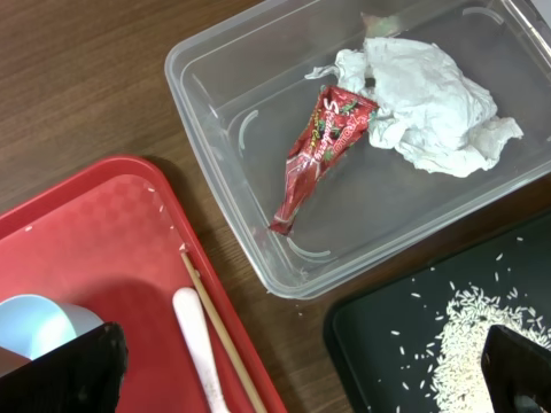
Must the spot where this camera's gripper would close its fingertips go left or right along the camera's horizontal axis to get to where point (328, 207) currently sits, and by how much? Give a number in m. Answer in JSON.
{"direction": "right", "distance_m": 0.040}

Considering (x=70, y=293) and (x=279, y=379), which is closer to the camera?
(x=279, y=379)

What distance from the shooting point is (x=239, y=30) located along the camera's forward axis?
0.255 meters

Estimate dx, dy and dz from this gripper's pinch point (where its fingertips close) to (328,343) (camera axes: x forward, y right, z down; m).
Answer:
(0.207, 0.037, 0.077)

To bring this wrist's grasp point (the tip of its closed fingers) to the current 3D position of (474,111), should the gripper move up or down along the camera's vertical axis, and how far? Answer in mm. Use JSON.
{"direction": "up", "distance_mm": 104}

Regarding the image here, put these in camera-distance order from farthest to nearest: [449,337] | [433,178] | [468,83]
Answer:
1. [433,178]
2. [449,337]
3. [468,83]

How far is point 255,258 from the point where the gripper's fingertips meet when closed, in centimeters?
12.9

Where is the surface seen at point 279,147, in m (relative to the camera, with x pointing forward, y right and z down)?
(0.336, 0.004, -0.053)

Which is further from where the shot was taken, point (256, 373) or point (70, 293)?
point (70, 293)

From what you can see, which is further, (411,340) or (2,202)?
(2,202)

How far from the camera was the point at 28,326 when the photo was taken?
30.7 cm

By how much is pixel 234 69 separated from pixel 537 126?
0.268 metres

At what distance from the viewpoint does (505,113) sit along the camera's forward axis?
31.9 centimetres

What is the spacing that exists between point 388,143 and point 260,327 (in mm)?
188

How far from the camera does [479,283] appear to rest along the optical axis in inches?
11.64

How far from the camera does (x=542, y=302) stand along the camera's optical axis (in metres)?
0.287

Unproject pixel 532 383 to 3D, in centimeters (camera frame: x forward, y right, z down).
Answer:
(7.2, 5.2, 3.6)

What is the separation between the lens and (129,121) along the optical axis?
36.4cm

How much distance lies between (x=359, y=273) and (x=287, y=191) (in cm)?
9.2

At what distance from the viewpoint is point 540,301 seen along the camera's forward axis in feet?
0.943

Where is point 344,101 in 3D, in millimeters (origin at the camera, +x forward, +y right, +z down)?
(313, 60, -89)

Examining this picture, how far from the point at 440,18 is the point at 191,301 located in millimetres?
343

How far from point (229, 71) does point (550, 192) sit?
0.951 ft

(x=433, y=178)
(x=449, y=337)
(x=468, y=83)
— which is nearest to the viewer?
(x=468, y=83)

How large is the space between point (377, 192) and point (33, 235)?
12.16 inches

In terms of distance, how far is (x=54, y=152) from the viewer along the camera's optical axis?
0.367 metres

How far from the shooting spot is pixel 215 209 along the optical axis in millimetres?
338
